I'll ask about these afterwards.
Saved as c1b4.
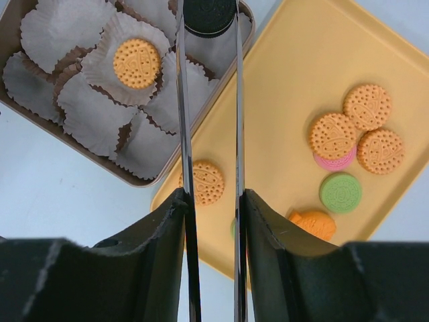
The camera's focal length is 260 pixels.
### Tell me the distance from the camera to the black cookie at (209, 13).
191 millimeters.

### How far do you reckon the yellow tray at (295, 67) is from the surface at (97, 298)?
276 millimeters.

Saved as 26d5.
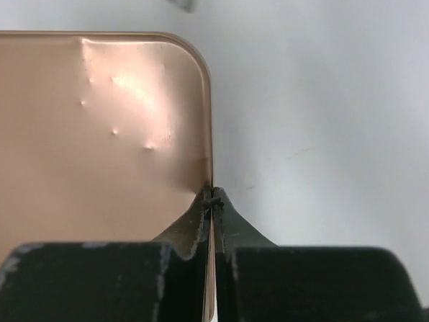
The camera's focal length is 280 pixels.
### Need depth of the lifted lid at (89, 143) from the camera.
144 millimeters.

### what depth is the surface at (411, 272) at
249 millimeters.

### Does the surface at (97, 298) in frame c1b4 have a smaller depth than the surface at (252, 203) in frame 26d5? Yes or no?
Yes.

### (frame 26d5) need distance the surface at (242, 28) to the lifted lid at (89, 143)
175 millimeters.

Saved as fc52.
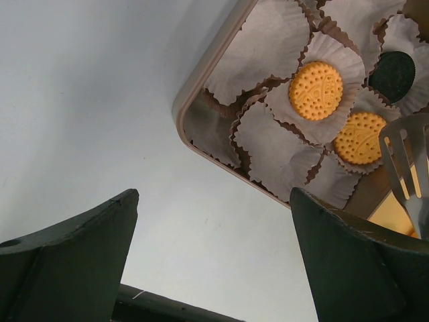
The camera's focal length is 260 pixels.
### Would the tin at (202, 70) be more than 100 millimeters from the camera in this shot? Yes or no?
Yes.

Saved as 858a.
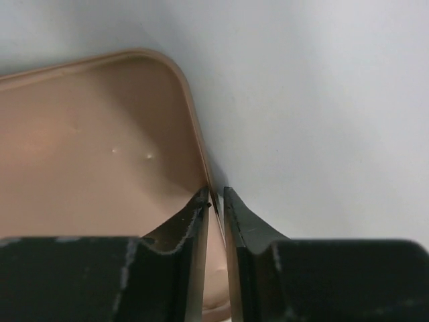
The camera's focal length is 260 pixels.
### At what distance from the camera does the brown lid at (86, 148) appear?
139 millimeters.

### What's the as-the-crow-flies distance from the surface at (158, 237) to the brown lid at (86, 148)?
86 millimeters.

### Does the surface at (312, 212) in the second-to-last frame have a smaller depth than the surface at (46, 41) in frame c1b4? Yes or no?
Yes.

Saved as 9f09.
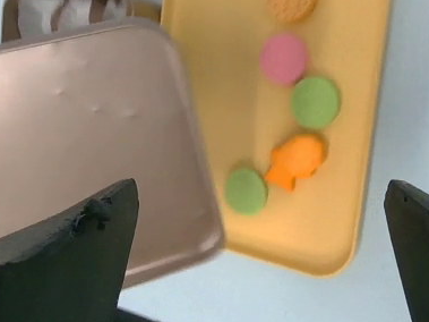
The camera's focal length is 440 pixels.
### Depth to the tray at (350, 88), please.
354 millimeters.

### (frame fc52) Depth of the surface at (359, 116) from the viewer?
239 millimeters.

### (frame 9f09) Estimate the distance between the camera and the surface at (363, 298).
367 millimeters.

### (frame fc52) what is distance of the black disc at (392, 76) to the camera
233 millimeters.

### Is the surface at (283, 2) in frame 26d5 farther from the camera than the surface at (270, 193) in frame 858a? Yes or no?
Yes.

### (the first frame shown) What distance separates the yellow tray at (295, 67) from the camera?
271 millimeters.

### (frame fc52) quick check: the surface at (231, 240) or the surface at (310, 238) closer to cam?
The surface at (310, 238).

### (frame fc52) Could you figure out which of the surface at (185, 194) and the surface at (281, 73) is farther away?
The surface at (185, 194).

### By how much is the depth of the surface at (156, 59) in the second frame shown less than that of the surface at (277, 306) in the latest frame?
288 millimeters.

